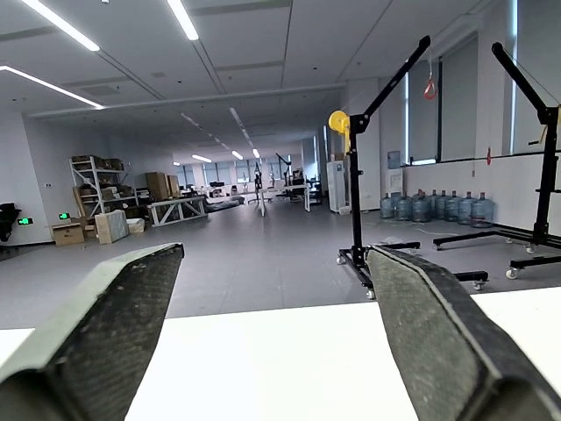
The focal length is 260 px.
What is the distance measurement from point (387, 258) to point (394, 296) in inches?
0.47

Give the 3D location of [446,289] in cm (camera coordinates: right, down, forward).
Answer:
(3.8, 1.4, 6.1)

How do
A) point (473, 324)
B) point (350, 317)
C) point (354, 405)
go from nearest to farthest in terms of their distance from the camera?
point (473, 324) < point (354, 405) < point (350, 317)

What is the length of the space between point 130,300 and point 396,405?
0.276 meters

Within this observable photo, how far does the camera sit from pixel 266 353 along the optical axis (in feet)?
1.126

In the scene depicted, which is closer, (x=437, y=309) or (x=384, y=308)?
(x=437, y=309)

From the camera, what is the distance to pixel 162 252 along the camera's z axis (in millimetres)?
83

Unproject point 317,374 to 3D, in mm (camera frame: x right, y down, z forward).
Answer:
(41, 162, 297)

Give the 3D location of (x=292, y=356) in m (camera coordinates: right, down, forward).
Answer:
(0.014, 0.158, 0.330)

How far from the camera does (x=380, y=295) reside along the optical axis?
0.285 feet

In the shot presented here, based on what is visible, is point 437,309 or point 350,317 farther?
point 350,317

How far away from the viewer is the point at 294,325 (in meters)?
0.395

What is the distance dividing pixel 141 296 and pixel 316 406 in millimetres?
252

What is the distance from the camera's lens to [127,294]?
0.214 feet

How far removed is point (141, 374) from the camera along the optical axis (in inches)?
2.73

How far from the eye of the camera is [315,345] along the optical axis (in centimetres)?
34.6

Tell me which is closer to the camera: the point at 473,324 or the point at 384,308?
the point at 473,324

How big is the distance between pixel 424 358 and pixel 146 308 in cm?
7.2

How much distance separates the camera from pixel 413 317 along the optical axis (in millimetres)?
68

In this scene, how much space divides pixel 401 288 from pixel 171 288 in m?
0.071

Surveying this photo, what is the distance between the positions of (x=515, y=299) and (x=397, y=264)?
0.460m

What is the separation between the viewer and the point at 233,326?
16.15 inches

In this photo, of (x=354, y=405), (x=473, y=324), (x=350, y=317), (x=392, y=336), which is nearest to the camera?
(x=473, y=324)
